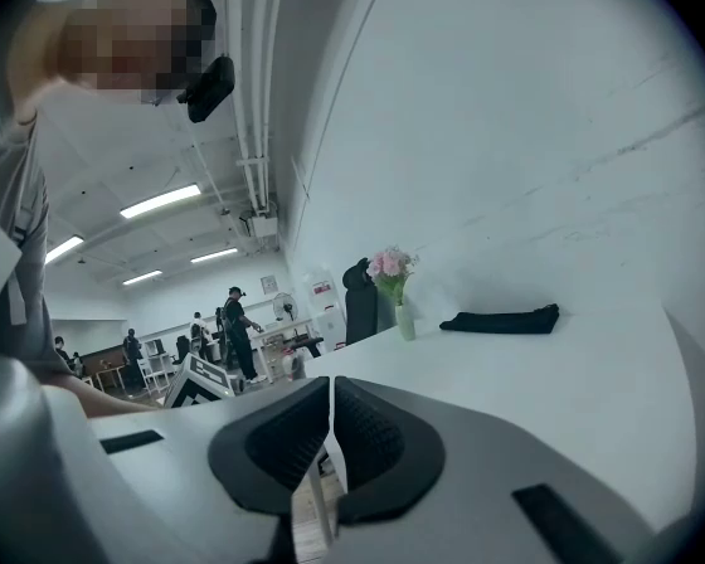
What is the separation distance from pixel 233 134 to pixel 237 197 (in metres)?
1.366

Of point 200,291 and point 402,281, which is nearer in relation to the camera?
point 402,281

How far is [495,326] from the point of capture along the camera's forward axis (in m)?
0.476

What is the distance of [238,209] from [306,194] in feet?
8.115

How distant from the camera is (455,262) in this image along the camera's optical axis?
2.177ft

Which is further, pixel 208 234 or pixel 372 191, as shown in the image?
pixel 208 234

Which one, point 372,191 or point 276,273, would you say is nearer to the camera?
point 372,191

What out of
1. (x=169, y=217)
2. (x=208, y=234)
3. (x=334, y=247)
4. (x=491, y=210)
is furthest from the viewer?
(x=208, y=234)

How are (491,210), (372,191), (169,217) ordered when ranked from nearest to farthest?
1. (491,210)
2. (372,191)
3. (169,217)

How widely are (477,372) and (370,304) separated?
2.362 ft

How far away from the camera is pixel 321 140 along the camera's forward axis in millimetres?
1309

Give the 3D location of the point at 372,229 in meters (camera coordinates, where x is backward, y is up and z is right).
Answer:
(-1.107, 0.310, 0.118)

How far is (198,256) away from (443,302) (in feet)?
18.000

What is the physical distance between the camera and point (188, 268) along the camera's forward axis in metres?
4.059

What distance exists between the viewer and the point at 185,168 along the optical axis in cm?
213.3

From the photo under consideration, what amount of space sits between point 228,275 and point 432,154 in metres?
5.181

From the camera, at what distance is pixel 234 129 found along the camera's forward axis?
2.000m

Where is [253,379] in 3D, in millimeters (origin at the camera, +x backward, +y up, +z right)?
(-2795, -1698, -1688)

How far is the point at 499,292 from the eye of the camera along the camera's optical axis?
52.9cm

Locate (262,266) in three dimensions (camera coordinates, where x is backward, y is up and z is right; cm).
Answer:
(-463.5, 42.5, -235.2)

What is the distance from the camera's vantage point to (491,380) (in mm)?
287

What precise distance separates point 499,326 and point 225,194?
14.369ft

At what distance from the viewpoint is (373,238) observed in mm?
1116
